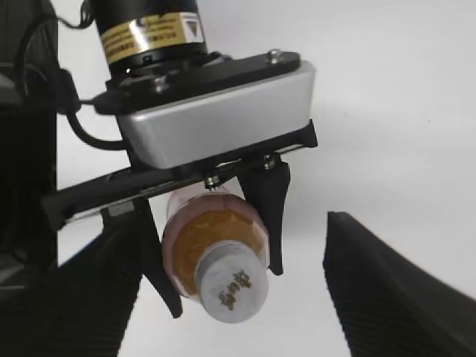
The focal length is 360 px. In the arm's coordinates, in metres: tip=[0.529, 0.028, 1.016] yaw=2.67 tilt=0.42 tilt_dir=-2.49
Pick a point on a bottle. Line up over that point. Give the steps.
Bottle: at (216, 248)
Spot straight below the gripper: (205, 204)
Error right in the picture ≈ 0.001 m
Error up in the picture ≈ -0.014 m
Picture right, in the arm's axes = (cos(yaw), sin(yaw)) = (cos(2.67), sin(2.67)) = (-0.891, 0.454)
Picture up, in the arm's axes = (-sin(yaw), cos(yaw)) = (-0.454, -0.891)
Move = error right · picture right + error up · picture up = 0.001 · (-0.891, 0.454) + (-0.014) · (-0.454, -0.891) = (0.005, 0.013) m
Target = tip + move = (0.529, 0.028) + (0.005, 0.013) = (0.534, 0.041) m
Distance to move = √(0.005² + 0.013²) = 0.014 m
Lined up before moving (within 0.02 m)? 0.014 < 0.02, so yes
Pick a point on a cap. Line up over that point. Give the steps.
Cap: at (230, 274)
Spot straight below the gripper: (205, 204)
Error right in the picture ≈ 0.004 m
Error up in the picture ≈ -0.021 m
Picture right, in the arm's axes = (cos(yaw), sin(yaw)) = (cos(2.67), sin(2.67)) = (-0.891, 0.454)
Picture up, in the arm's axes = (-sin(yaw), cos(yaw)) = (-0.454, -0.891)
Move = error right · picture right + error up · picture up = 0.004 · (-0.891, 0.454) + (-0.021) · (-0.454, -0.891) = (0.006, 0.021) m
Target = tip + move = (0.529, 0.028) + (0.006, 0.021) = (0.535, 0.049) m
Distance to move = √(0.006² + 0.021²) = 0.022 m
Lined up before moving (within 0.02 m)? 0.022 ≥ 0.02, so no
